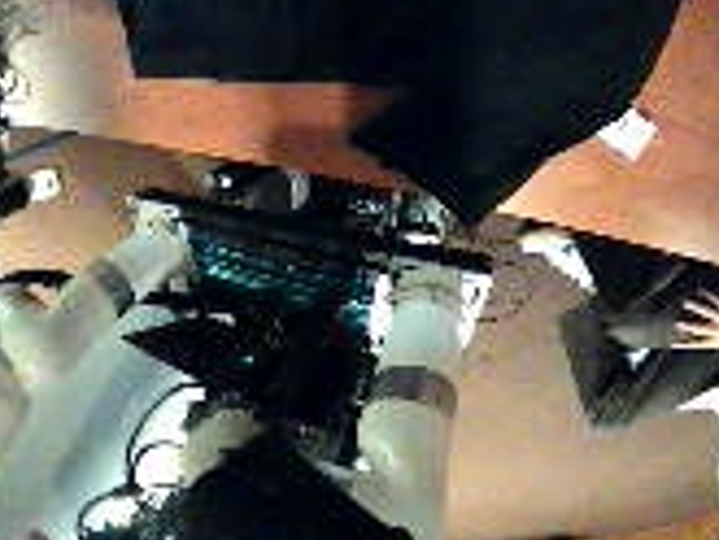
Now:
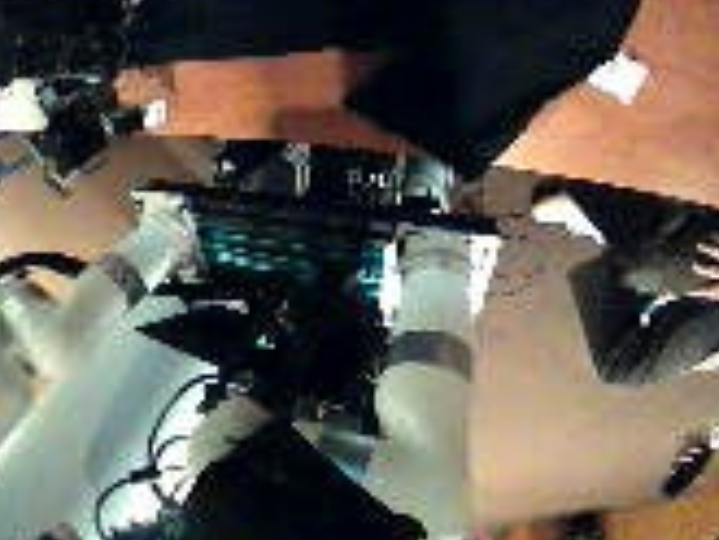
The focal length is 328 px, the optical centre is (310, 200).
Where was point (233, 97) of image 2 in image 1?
[237, 120]
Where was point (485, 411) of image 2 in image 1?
[465, 440]
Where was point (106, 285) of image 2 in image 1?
[97, 292]
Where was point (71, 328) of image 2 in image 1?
[59, 333]
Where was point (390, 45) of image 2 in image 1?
[399, 83]
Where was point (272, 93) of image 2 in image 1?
[277, 119]
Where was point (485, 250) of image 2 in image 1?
[477, 289]
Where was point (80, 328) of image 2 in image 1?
[68, 333]
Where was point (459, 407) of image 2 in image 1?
[439, 443]
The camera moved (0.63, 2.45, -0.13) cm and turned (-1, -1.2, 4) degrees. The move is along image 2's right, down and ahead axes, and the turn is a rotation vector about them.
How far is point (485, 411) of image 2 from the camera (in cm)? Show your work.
In image 1: (465, 440)
Lens distortion: too large to triangulate
Depth: about 158.5 cm
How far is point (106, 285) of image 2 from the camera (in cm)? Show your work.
In image 1: (97, 292)
Lens distortion: too large to triangulate
Depth: about 41.8 cm
